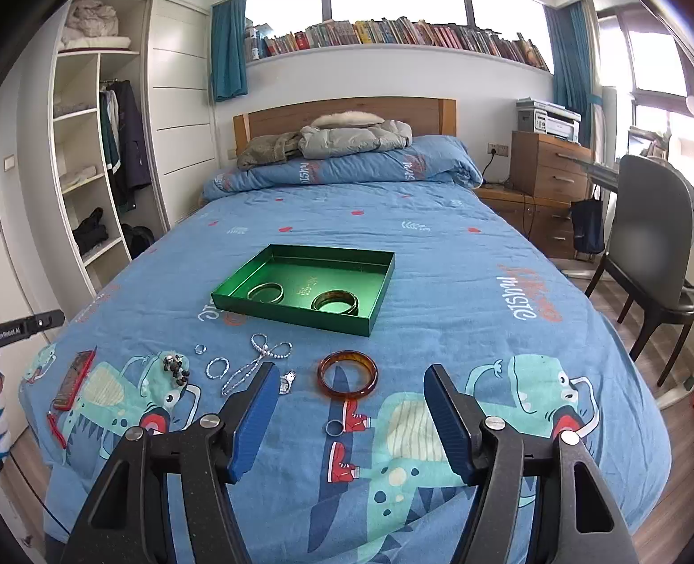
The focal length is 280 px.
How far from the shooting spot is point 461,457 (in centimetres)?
6.5

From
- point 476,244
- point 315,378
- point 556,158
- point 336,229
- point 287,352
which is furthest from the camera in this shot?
point 556,158

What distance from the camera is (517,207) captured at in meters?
1.449

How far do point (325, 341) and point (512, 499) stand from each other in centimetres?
36.1

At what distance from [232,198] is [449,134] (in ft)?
4.723

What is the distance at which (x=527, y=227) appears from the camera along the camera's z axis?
58.77 inches

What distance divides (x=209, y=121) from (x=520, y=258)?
87.51 inches

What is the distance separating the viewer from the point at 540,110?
118.9 cm

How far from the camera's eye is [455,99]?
4.932 ft

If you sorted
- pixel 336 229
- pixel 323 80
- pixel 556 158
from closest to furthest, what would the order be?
pixel 336 229 < pixel 556 158 < pixel 323 80

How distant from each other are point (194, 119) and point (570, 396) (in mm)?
2304

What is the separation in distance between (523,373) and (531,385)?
2.1 centimetres

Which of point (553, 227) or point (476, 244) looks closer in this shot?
point (476, 244)

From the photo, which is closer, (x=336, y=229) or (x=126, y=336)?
(x=126, y=336)

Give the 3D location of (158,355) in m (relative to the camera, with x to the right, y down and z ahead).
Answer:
(-0.328, 0.122, 0.384)

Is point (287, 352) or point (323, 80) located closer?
point (287, 352)

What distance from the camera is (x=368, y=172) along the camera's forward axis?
134.9 centimetres

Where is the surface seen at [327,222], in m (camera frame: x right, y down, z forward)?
(-0.061, -0.189, 0.854)

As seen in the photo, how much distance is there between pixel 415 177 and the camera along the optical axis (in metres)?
1.348

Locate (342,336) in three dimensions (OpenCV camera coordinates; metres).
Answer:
(-0.006, 0.080, 0.402)

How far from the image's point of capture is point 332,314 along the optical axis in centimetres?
39.6

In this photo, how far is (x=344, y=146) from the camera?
1313 millimetres

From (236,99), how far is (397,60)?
3.931ft
